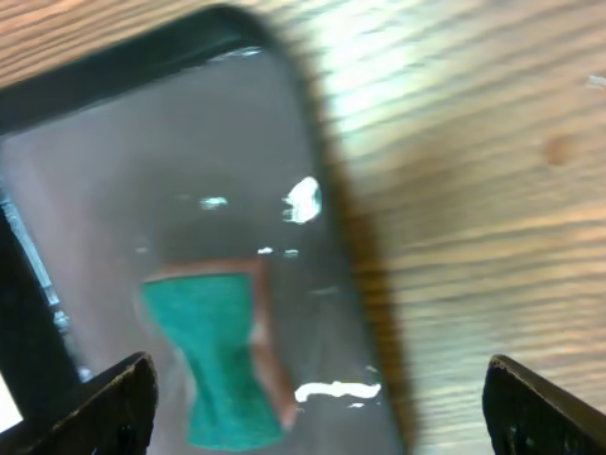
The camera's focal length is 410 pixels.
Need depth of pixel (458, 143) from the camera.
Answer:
It's roughly 7.0 in from the lens.
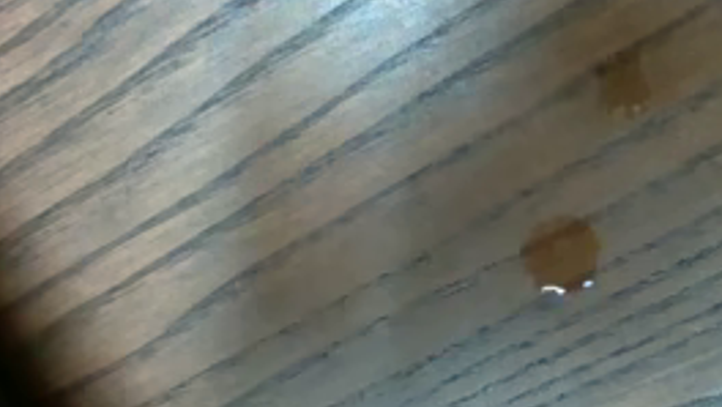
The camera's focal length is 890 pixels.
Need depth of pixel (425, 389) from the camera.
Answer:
It's roughly 6.4 in from the lens.
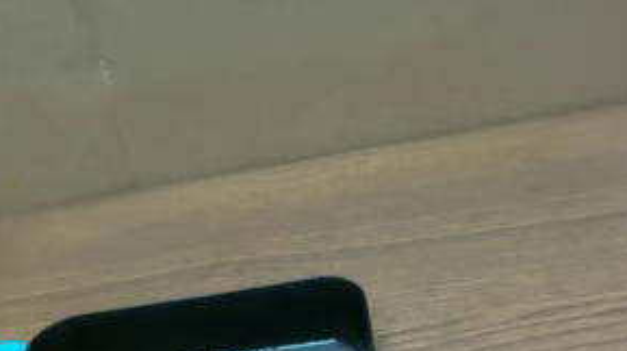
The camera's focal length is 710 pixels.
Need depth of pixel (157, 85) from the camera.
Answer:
It's roughly 23.5 in from the lens.
